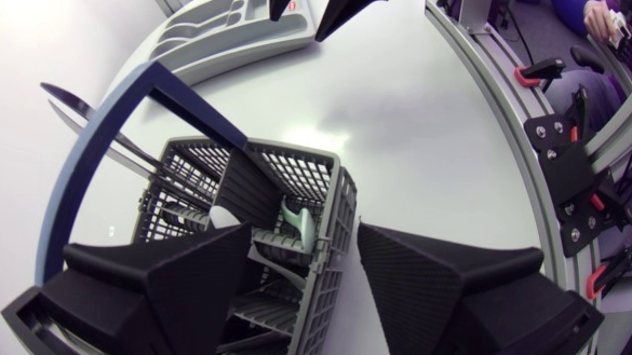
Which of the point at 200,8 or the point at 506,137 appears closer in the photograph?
the point at 506,137

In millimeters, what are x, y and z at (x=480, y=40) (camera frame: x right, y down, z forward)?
(238, -190, 249)

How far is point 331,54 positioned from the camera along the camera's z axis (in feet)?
1.114

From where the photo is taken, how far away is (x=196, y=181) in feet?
0.681

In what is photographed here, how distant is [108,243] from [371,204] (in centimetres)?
43.1

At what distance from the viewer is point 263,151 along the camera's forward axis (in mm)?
174

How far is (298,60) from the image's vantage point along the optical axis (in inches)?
13.66

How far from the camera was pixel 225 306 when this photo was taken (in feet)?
0.248

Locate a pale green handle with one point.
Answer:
(296,222)

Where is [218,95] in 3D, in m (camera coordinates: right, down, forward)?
(-0.156, -0.132, 0.357)

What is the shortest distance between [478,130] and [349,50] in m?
0.219

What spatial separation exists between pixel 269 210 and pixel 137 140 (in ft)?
1.130

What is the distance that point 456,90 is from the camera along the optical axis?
0.897ft

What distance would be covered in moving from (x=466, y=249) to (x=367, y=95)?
27.2 centimetres

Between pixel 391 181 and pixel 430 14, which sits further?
pixel 430 14

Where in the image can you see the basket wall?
(335, 222)

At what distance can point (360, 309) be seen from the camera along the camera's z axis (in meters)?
0.210

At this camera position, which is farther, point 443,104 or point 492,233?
point 443,104

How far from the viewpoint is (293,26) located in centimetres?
37.0
